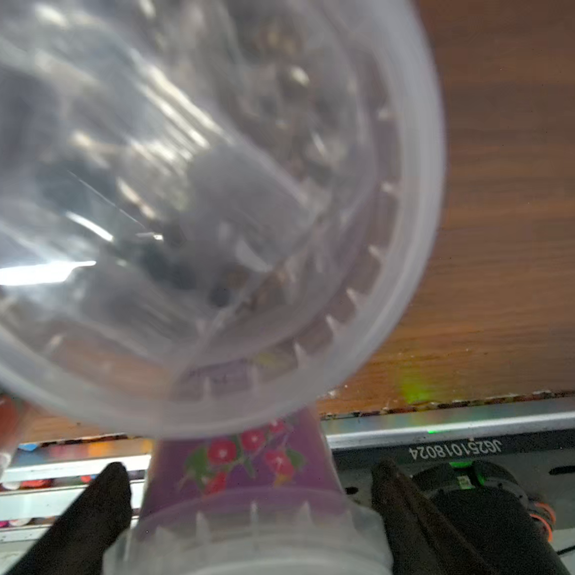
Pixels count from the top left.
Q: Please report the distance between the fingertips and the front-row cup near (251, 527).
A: 3.3 cm
